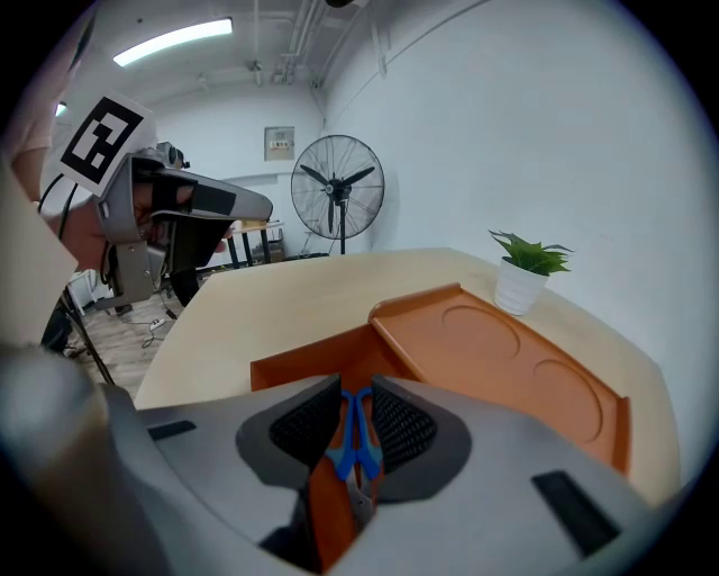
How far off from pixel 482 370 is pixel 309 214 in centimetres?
139.7

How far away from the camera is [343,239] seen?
1320 millimetres

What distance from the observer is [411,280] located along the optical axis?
395 millimetres

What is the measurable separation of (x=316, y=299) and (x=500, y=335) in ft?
0.916

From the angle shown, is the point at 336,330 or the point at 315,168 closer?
the point at 336,330

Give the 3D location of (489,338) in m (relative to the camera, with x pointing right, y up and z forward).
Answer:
(0.116, -0.042, 0.129)

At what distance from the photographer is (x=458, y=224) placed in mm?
679

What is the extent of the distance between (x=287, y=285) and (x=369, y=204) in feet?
3.060

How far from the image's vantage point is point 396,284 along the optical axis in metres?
0.376

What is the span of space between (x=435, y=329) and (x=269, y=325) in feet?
0.744

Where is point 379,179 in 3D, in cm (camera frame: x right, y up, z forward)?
(11.8, 70.1, 95.4)

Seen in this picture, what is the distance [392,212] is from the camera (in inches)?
42.69

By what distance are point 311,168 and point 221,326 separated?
1269 mm

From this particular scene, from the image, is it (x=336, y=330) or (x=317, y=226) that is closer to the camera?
(x=336, y=330)

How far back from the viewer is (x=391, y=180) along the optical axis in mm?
1012

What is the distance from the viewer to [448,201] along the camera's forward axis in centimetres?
69.4

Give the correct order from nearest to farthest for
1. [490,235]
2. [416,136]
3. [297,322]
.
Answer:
[297,322] < [490,235] < [416,136]

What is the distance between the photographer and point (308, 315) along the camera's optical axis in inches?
10.40

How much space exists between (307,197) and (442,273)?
1.175 meters

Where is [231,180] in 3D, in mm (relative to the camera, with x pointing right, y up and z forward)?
(-1784, 1533, 1778)

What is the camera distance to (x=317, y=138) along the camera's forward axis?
1979mm

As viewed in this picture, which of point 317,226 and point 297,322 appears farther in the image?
point 317,226

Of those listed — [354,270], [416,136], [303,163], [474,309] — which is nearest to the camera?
[474,309]
